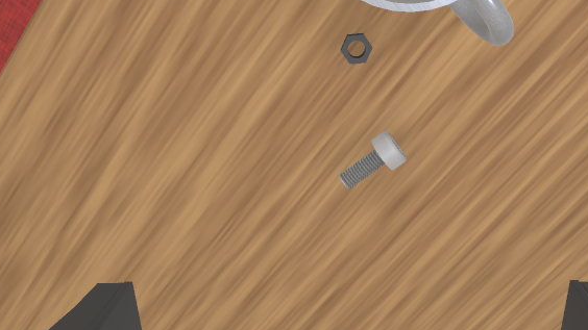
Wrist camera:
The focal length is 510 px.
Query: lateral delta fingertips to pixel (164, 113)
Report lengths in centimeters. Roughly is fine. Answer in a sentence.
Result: The horizontal offset in the image from the tool tip to pixel (164, 113) is 11 centimeters to the left.
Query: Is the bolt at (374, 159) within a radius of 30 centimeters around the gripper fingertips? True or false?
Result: true
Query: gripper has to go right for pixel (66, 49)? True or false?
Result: false
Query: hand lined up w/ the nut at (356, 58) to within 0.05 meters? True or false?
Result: true
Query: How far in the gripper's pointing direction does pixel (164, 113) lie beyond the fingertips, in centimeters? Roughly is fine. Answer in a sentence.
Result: Along the gripper's pointing direction, pixel (164, 113) lies ahead of the fingertips by 20 centimeters.
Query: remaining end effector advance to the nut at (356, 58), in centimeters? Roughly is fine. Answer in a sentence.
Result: Ignoring sideways offset, the nut at (356, 58) is ahead of the fingertips along the gripper's axis by 19 centimeters.
